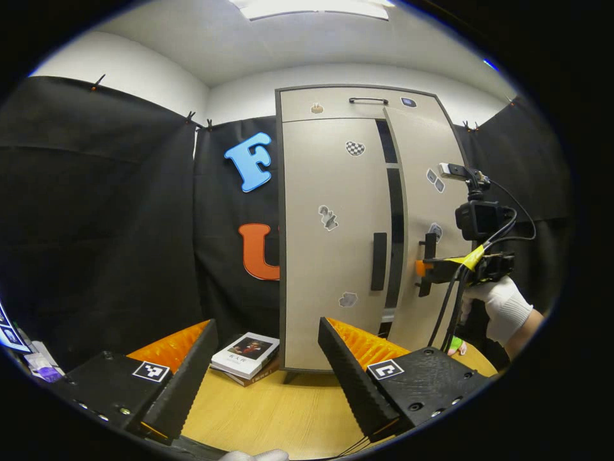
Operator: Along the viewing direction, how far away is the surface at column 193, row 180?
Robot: Roughly 93.7 cm.
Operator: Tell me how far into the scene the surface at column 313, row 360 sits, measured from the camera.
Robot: Roughly 44.8 cm.
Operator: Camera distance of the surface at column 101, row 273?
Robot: Roughly 44.7 cm.
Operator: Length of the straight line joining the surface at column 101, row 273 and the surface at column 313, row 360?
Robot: Roughly 80.6 cm.
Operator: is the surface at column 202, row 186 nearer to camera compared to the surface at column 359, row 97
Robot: No.
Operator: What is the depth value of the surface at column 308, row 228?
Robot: Roughly 44.9 cm.
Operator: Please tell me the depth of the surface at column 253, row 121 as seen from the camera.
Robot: Roughly 95.6 cm.
